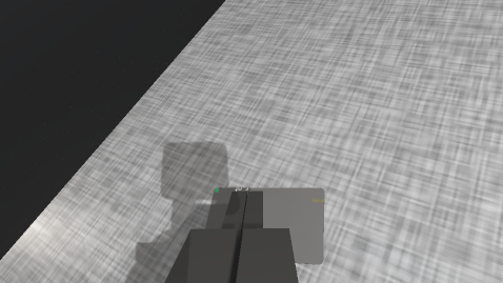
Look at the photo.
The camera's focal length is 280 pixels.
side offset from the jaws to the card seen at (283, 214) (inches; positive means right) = 0.9
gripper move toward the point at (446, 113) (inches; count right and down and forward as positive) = (5.8, -1.7, 2.3)
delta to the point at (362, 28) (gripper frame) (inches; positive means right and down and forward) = (4.3, -4.6, 6.1)
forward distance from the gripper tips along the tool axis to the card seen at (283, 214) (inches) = 0.9
